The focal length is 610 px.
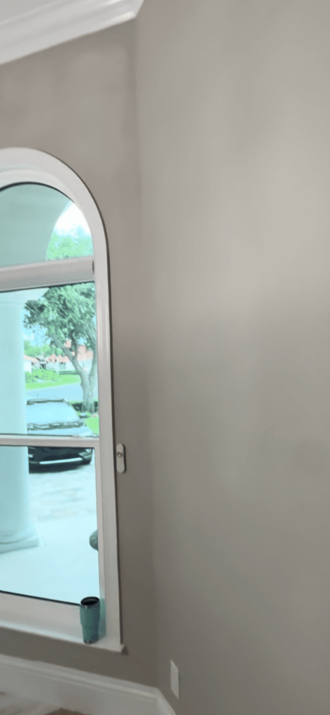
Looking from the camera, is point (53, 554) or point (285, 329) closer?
point (285, 329)

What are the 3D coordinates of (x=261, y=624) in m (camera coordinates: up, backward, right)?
(-0.58, -1.33, 0.21)

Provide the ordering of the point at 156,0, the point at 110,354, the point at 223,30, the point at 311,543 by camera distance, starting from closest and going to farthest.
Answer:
1. the point at 311,543
2. the point at 223,30
3. the point at 156,0
4. the point at 110,354

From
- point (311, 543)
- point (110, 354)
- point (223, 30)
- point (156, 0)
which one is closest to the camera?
point (311, 543)

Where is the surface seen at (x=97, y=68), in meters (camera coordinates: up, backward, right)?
(1.06, -2.20, -0.25)

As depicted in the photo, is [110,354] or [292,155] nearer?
[292,155]

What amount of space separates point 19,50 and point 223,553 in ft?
6.69

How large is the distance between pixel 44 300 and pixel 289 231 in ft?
4.94

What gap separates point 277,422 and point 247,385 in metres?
0.14

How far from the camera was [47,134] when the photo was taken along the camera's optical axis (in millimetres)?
2334

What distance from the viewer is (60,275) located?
7.65ft

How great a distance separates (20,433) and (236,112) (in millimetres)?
1674

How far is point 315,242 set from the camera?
1.06m

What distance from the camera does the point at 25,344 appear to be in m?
2.55

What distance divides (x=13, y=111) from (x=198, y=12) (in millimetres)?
1121

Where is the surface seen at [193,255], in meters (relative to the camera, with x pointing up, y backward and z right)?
(0.27, -1.63, 0.08)

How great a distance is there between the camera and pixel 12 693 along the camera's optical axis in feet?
7.99

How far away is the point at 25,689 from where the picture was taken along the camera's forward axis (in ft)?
7.92

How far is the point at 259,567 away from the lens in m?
1.34

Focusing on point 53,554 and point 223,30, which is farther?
point 53,554

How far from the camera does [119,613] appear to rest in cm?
220

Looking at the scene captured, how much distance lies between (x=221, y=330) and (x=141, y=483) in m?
0.87

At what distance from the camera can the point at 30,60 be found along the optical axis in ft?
7.79
